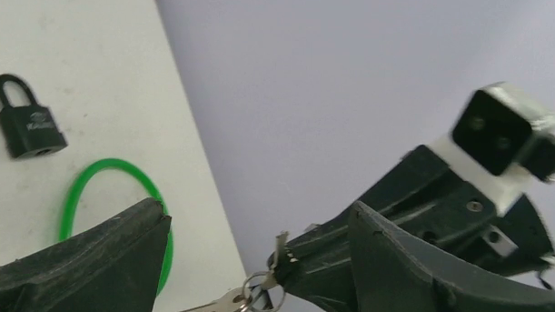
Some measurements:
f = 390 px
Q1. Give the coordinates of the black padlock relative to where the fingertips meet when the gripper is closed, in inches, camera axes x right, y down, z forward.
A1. [-9.2, -2.1, 9.3]

